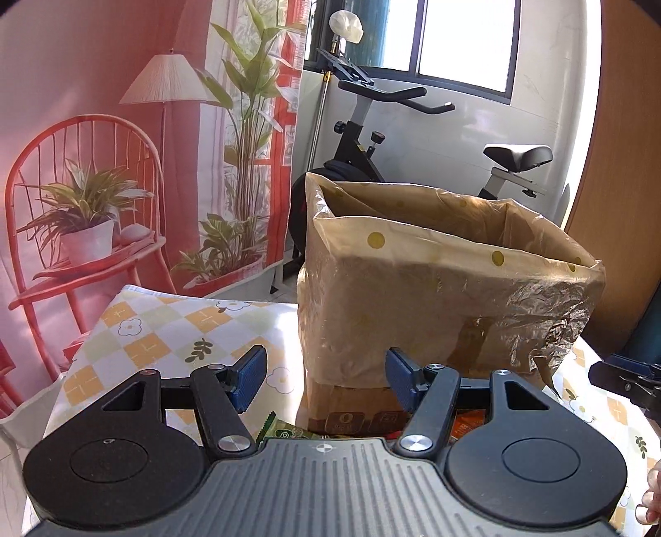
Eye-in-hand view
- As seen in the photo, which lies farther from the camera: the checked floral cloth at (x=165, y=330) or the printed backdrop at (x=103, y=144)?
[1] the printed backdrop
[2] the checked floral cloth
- 1
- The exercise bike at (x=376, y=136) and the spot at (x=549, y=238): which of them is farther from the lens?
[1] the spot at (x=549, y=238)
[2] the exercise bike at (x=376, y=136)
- 2
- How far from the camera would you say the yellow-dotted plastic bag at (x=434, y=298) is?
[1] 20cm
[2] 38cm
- 1
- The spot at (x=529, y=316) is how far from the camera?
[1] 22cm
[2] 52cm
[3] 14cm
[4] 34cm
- 1
